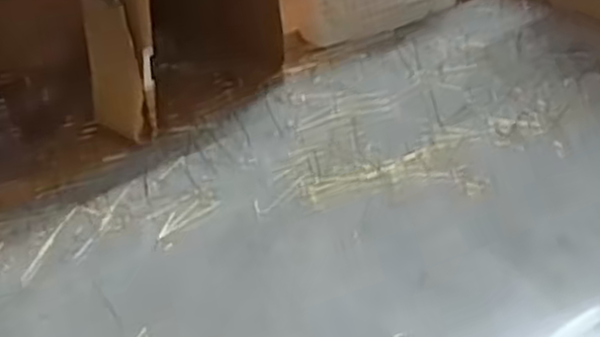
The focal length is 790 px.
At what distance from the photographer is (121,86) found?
705mm

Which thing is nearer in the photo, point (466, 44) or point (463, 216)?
point (463, 216)

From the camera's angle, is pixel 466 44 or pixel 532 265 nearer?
pixel 532 265

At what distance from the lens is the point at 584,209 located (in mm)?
617

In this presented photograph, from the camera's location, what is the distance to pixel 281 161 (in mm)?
698

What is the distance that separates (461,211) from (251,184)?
0.176m

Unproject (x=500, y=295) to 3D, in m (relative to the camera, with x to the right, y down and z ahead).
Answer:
(0.138, 0.086, 0.557)

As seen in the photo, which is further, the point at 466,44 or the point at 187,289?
the point at 466,44

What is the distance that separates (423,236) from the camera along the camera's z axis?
607 millimetres

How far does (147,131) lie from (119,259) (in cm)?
15.5

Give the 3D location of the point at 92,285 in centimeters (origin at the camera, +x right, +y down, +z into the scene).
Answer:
(-15.3, 8.5, 59.4)

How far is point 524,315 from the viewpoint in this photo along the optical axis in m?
0.540

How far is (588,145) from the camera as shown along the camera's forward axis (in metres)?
0.680

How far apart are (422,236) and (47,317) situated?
27.9 cm

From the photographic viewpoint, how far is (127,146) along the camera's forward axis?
0.732 metres

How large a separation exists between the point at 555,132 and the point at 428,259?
0.660 feet

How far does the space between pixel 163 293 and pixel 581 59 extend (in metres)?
0.491

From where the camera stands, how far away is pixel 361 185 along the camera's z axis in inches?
26.04

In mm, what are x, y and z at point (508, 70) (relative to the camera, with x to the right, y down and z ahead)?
(214, -101, 805)

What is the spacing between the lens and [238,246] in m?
0.614

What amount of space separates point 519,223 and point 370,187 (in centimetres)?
12.1
